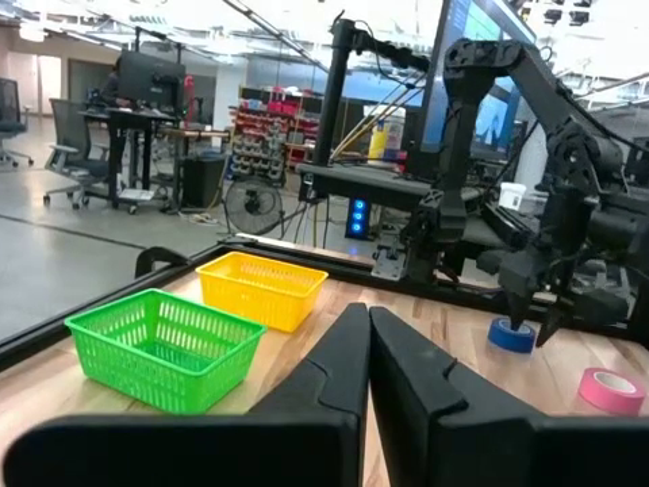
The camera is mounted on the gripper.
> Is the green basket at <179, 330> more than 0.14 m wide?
yes
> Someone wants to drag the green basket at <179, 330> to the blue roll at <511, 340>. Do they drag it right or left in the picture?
right
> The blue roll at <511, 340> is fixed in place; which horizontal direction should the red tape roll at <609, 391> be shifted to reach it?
left
